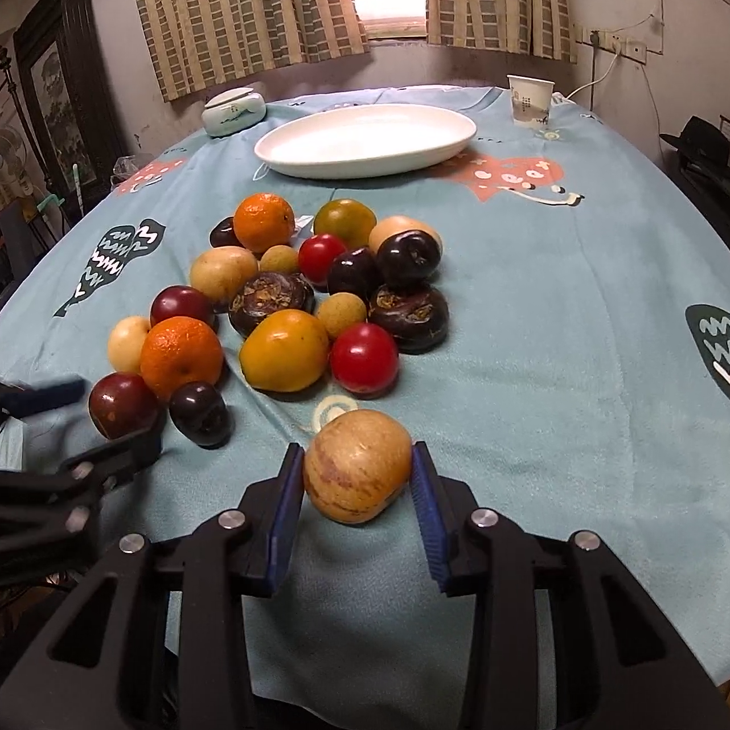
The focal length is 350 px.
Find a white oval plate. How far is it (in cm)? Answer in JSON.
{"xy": [365, 140], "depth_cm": 37.6}
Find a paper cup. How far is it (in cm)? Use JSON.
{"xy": [530, 101], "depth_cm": 35.0}
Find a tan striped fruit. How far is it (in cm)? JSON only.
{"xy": [357, 472], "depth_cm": 10.0}
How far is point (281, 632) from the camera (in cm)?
9.8
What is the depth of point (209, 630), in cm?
4.1
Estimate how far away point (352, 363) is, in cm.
14.9
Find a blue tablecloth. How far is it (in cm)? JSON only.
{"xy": [564, 334], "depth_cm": 16.3}
